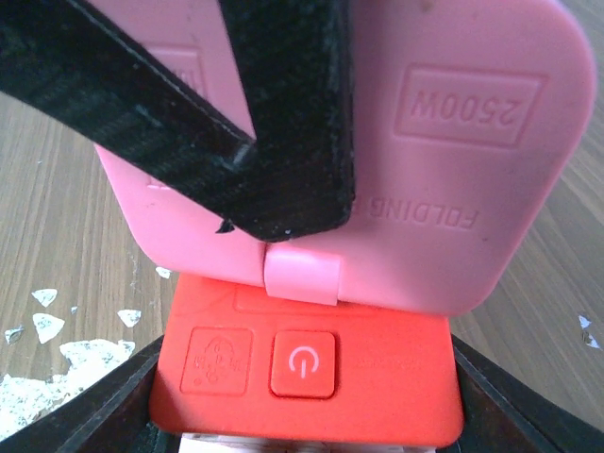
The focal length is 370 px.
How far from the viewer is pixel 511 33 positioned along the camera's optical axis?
3.8 centimetres

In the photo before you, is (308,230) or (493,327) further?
(493,327)

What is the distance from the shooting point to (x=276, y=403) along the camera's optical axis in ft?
0.221

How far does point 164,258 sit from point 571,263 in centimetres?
20.0

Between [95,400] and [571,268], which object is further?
[571,268]

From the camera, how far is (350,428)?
2.55 inches

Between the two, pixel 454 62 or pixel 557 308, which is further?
pixel 557 308

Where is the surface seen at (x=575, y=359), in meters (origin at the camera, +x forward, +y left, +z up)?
(0.158, -0.118, -0.057)

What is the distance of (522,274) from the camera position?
0.183m

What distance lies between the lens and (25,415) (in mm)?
149

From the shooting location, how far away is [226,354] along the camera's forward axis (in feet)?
0.238

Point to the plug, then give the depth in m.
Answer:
(425, 170), 0.050 m

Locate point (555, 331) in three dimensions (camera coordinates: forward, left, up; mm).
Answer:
(166, -114, -47)

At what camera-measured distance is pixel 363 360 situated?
0.233 feet

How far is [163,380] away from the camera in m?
0.071

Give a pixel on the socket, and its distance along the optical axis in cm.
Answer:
[377, 378], 6.9 cm

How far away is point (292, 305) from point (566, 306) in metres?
0.160
